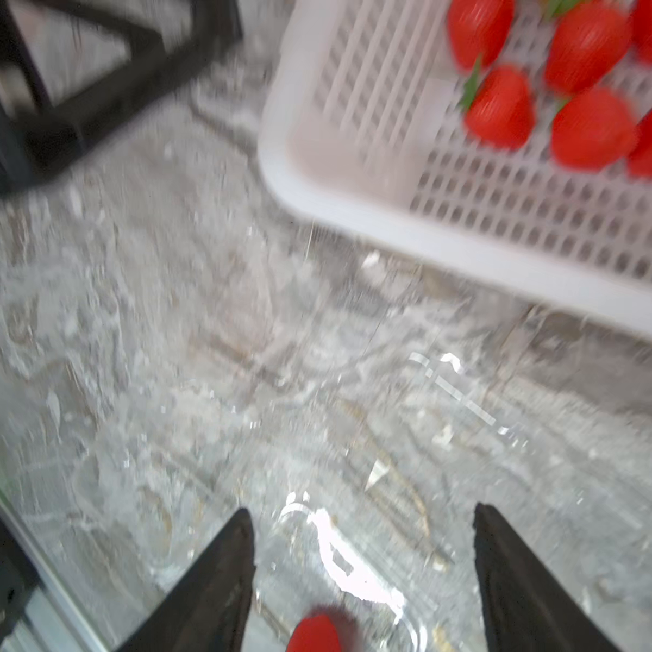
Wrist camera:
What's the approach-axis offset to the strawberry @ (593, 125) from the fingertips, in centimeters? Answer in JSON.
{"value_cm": 14.4}

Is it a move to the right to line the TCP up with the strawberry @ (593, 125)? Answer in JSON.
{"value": true}

